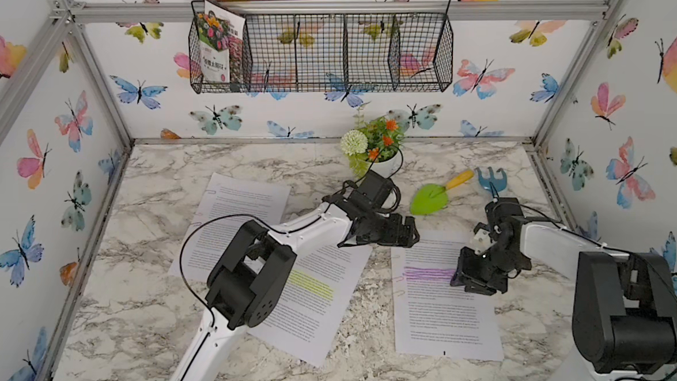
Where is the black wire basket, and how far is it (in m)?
(372, 42), 1.008 m
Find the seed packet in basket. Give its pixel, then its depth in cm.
(218, 30), 89.6 cm
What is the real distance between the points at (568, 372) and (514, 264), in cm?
23.4
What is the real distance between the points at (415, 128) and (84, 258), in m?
0.936
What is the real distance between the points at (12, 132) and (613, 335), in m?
0.917
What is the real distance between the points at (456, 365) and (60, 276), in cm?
86.6
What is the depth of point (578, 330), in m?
0.524
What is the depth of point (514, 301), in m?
0.932
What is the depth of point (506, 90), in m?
1.139
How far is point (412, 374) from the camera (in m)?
0.837
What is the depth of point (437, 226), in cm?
105.4
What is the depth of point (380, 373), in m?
0.837
